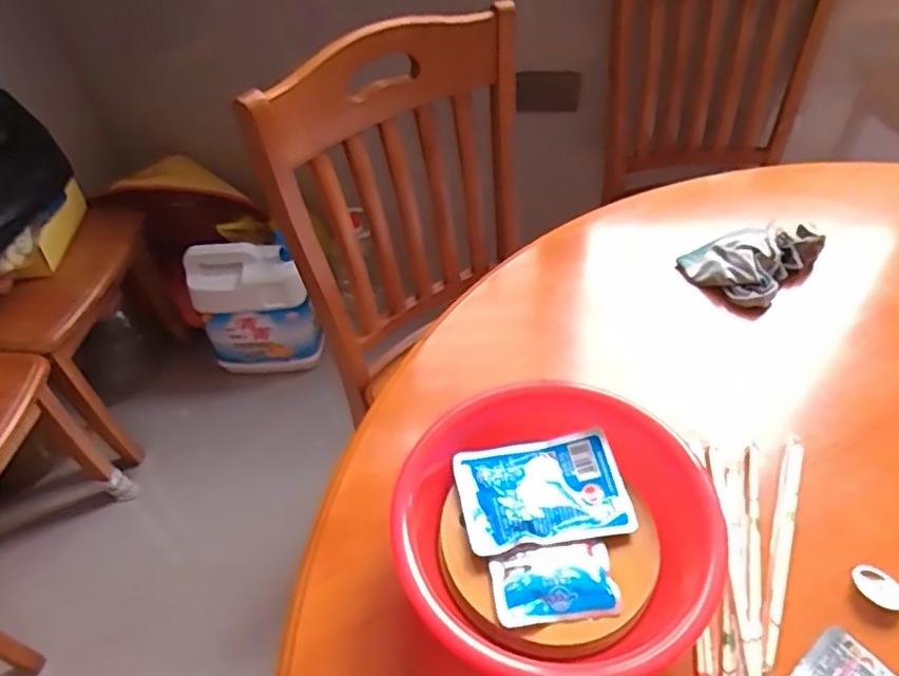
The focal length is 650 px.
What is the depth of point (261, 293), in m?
1.46
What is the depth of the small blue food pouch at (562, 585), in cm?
46.6
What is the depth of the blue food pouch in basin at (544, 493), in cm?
51.1
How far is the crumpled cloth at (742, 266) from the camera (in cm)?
72.7
